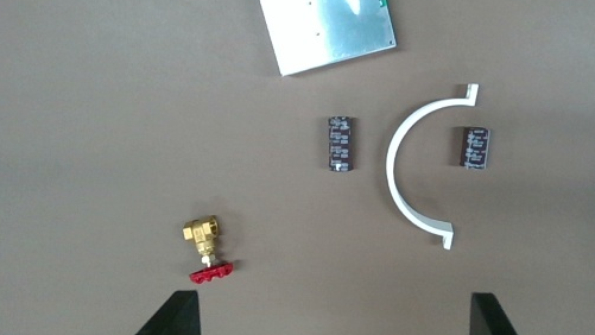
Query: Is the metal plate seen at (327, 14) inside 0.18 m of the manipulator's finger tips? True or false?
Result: false
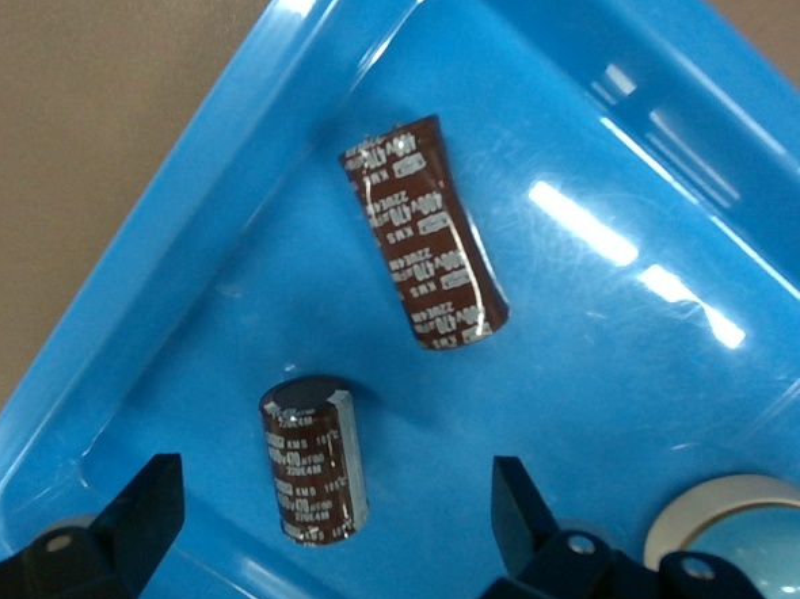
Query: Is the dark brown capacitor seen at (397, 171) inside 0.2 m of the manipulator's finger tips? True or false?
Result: true
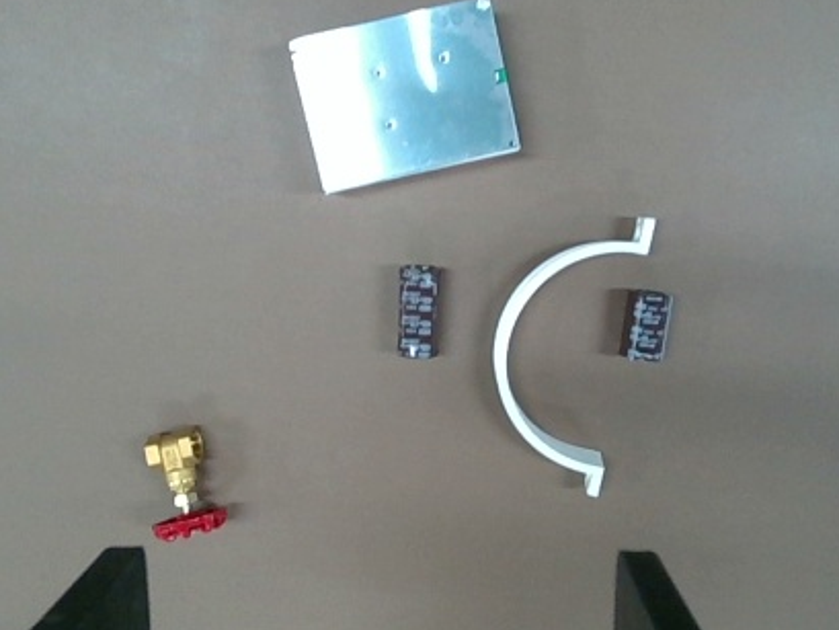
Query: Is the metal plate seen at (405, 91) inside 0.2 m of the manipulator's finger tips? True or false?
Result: false
